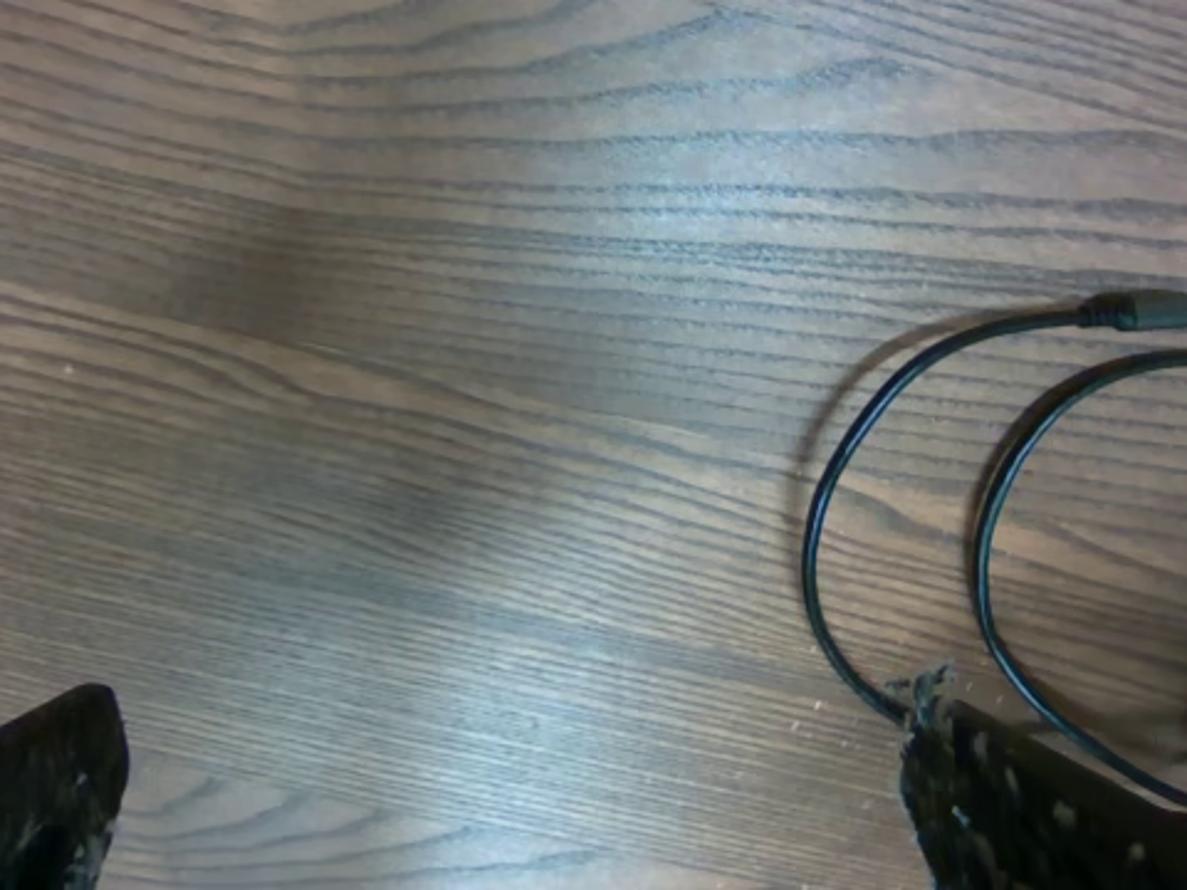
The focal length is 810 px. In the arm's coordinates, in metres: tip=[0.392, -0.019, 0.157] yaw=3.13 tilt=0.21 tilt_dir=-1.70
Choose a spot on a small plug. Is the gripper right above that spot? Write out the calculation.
Small plug: pixel (1131, 310)
Spot straight below the gripper: (509, 424)
Offset right in the picture ≈ 0.192 m
Offset up in the picture ≈ 0.037 m
Picture right, in the arm's axes = (cos(yaw), sin(yaw)) = (cos(3.13), sin(3.13)) = (-1.000, 0.012)
Picture up, in the arm's axes = (-sin(yaw), cos(yaw)) = (-0.012, -1.000)
Move = offset right × picture right + offset up × picture up = 0.192 × (-1.000, 0.012) + 0.037 × (-0.012, -1.000) = (-0.192, -0.035) m
New position = tip + move = (0.392, -0.019) + (-0.192, -0.035) = (0.200, -0.054) m
Distance to move = √((-0.192)² + (-0.035)²) = 0.195 m
Lined up (within 0.02 m)? 0.195 ≥ 0.02, so no
